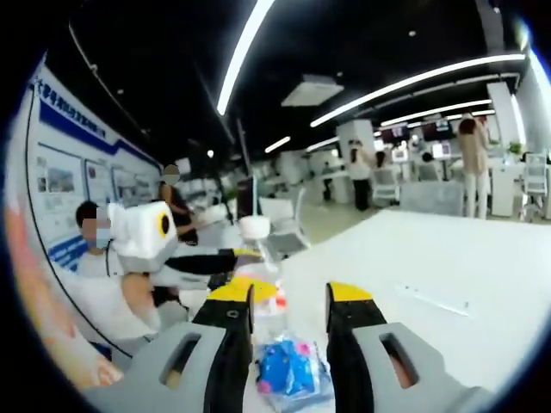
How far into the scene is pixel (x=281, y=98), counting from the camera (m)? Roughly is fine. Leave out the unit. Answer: 3.3
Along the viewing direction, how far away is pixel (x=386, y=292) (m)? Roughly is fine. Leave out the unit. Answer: 0.4
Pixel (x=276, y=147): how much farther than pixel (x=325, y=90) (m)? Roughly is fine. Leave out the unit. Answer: 2.0
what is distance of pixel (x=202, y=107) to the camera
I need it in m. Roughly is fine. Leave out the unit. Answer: 2.9
